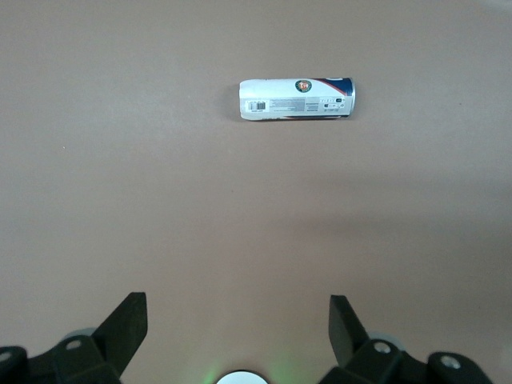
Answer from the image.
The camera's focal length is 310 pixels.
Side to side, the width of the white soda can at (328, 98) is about 0.072m.
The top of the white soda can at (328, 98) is 0.072m above the floor.
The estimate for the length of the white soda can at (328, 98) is 0.208m.
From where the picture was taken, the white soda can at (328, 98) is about 0.565m away.
